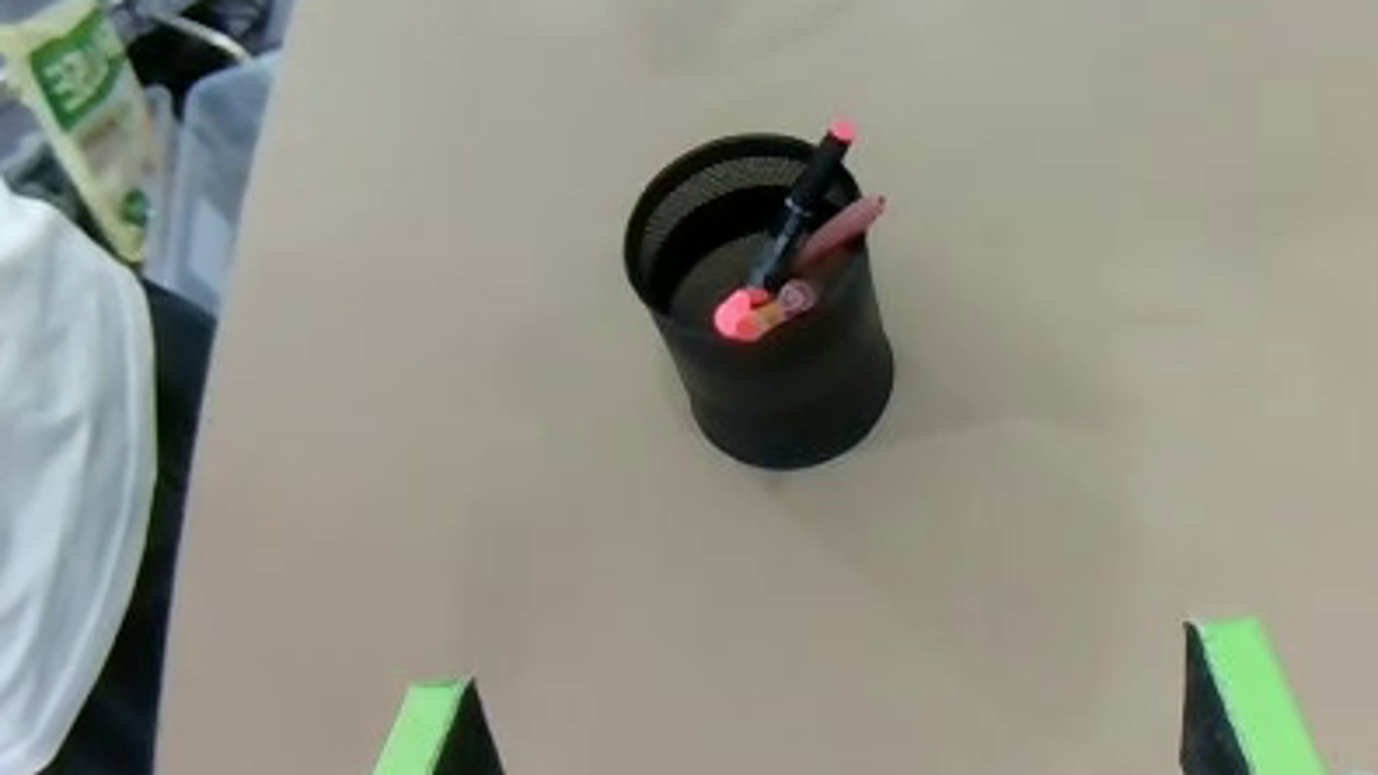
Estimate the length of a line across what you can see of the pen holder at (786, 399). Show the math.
True span ~ 12.4 cm
Edges: (693, 150), (837, 453)
Apparent span = sqrt((837 - 693)**2 + (453 - 150)**2) = 335 px
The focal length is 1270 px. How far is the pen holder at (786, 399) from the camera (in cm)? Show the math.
Depth = focal length * true span / apparent span = 1270 * 12.4 / 335 = 47.0 cm
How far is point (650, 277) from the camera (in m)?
0.42
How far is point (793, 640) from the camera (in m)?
0.45
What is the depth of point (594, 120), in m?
0.59
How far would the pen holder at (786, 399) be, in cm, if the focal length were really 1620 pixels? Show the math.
Depth = focal length * true span / apparent span = 1620 * 12.4 / 335 = 60.0 cm
